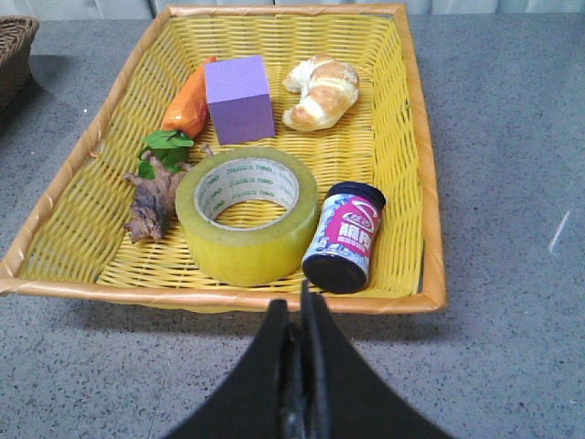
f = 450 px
Question: Excluding the object nearer the right edge of the view, which one remains, the ginger-like root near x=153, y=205 or the tape?
A: the tape
B: the ginger-like root
Answer: B

Question: If someone who confuses left with right were asked to point at the object on the left here, which would they point at, the tape or the ginger-like root?
A: the ginger-like root
B: the tape
Answer: B

